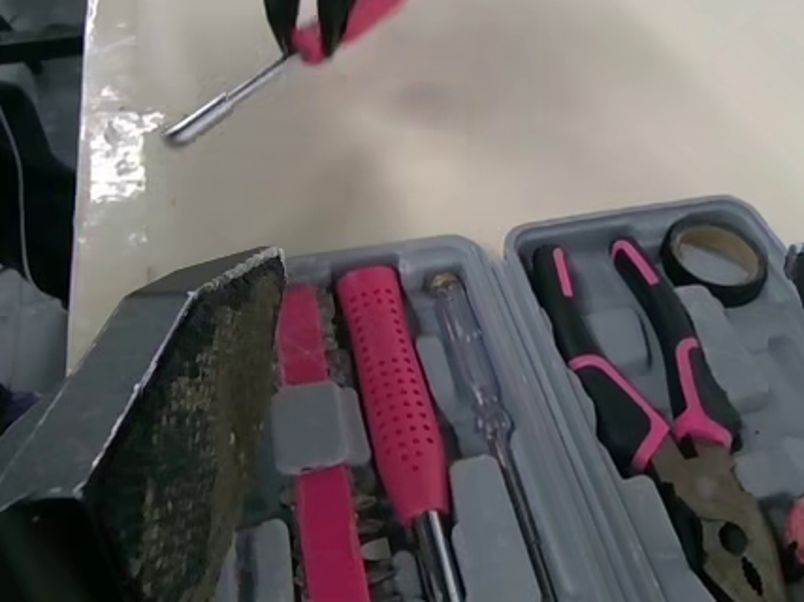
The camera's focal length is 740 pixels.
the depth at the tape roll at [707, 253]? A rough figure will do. 31cm
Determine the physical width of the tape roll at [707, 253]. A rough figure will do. 4cm
